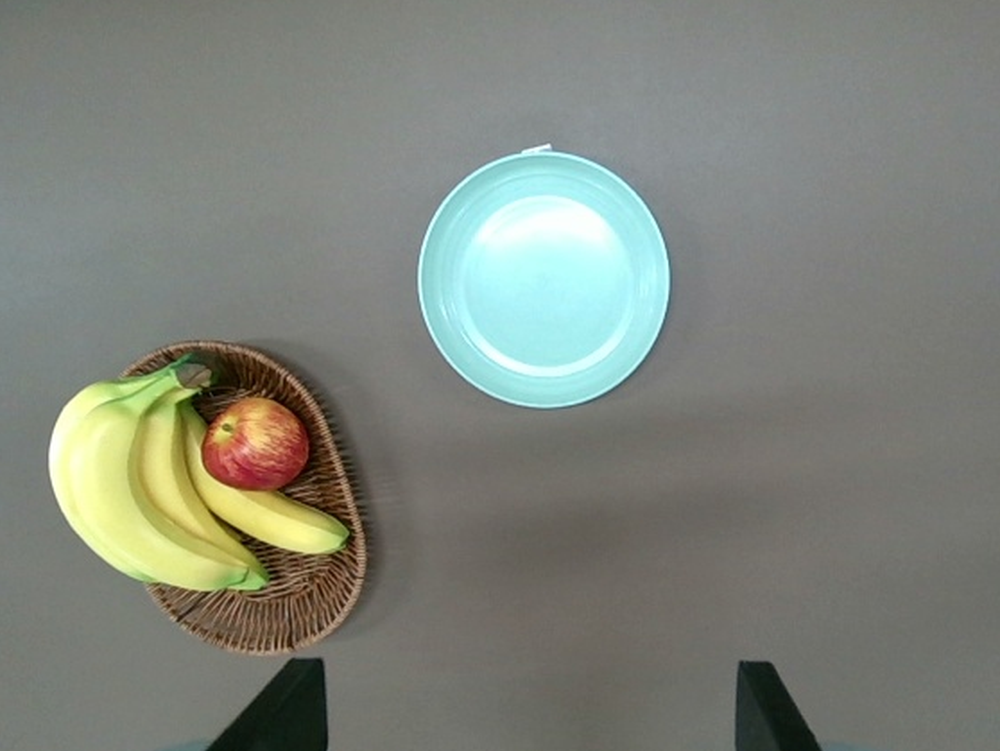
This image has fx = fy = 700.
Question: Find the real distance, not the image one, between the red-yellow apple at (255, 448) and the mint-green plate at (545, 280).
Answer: 26.2 centimetres

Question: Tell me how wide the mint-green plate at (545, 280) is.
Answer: 19.8 centimetres

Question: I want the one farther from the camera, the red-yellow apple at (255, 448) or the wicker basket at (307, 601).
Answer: the wicker basket

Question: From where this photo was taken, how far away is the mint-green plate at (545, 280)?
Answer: 56.4 centimetres

